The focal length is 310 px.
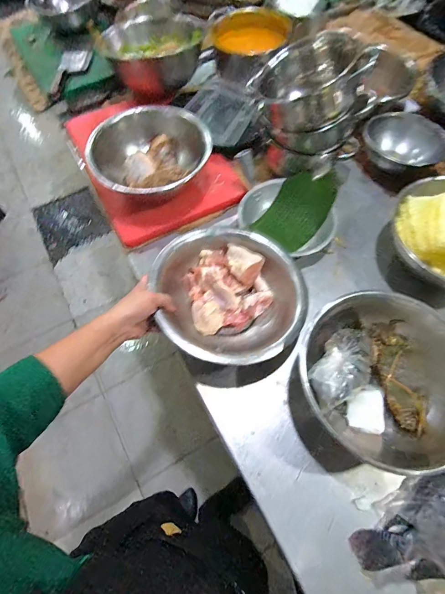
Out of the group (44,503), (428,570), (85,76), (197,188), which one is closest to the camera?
(428,570)

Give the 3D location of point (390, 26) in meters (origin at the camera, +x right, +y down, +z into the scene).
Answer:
(0.593, -0.956, 1.096)

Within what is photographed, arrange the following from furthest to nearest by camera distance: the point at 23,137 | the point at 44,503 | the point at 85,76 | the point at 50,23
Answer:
1. the point at 23,137
2. the point at 44,503
3. the point at 50,23
4. the point at 85,76

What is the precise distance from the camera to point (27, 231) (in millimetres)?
1806

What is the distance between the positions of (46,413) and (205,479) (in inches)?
38.52

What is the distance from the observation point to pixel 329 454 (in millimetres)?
492

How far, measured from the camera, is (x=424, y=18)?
70.34 inches

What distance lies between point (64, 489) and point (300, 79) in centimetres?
156.2

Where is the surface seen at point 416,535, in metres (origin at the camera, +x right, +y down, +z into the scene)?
(0.271, 0.333, 0.433)

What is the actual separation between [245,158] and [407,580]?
74.4 centimetres

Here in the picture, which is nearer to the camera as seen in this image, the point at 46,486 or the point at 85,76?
the point at 85,76

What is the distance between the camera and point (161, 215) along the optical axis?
734 mm

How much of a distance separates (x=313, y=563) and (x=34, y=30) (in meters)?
1.535

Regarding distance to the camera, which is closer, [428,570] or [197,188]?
[428,570]

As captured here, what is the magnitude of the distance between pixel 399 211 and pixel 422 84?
54.4cm

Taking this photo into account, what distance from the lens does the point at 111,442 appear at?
1.321m

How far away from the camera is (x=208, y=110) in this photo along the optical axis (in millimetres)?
838

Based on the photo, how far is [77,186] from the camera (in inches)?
75.00

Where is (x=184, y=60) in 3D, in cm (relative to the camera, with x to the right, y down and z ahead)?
(-9.6, -59.4, 77.9)

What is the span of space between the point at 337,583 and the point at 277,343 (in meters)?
0.338

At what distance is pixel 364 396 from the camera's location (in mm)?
498

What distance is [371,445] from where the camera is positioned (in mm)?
489

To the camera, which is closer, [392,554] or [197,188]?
[392,554]
